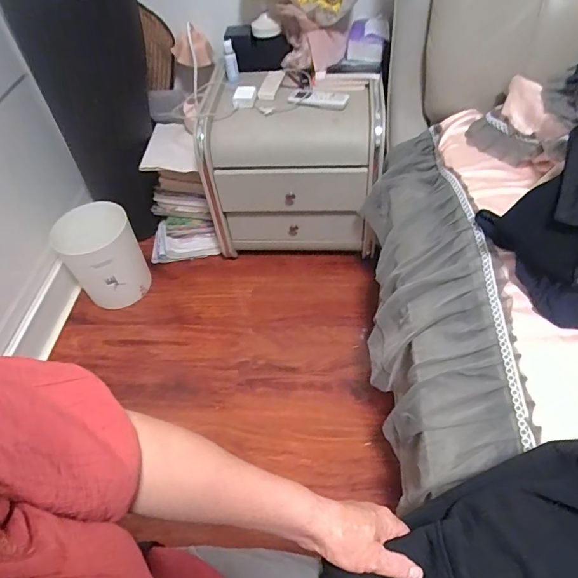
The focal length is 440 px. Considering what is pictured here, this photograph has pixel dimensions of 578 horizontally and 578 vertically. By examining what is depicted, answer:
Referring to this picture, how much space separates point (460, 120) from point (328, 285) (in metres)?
0.551

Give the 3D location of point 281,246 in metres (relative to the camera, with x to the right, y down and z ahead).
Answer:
(-0.022, -0.127, 1.329)

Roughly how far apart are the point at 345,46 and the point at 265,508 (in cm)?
113.3

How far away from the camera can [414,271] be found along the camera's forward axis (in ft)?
2.835

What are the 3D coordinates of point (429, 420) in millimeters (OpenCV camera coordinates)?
(224, 209, 702)

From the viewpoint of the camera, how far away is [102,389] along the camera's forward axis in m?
0.342

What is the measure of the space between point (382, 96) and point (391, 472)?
0.895m

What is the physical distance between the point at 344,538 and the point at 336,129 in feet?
3.010

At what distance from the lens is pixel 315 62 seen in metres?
1.172

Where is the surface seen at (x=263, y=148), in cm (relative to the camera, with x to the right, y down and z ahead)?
(-6.3, -35.1, 110.5)

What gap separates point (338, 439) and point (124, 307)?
2.456ft

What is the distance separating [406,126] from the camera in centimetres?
109.3

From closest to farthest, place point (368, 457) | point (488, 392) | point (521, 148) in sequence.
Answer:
1. point (488, 392)
2. point (521, 148)
3. point (368, 457)

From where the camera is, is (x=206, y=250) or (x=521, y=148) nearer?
(x=521, y=148)

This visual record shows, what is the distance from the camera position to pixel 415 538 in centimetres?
43.4

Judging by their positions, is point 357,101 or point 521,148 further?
point 357,101

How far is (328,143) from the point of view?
107.9 cm

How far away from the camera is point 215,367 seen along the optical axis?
3.896 ft

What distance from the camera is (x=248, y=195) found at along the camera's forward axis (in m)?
1.167

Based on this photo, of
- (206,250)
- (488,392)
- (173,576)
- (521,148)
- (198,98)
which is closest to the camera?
(173,576)

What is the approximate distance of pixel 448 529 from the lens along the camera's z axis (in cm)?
42.9

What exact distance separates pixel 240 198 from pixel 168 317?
0.415 m

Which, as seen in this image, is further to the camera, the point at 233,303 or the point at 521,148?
the point at 233,303
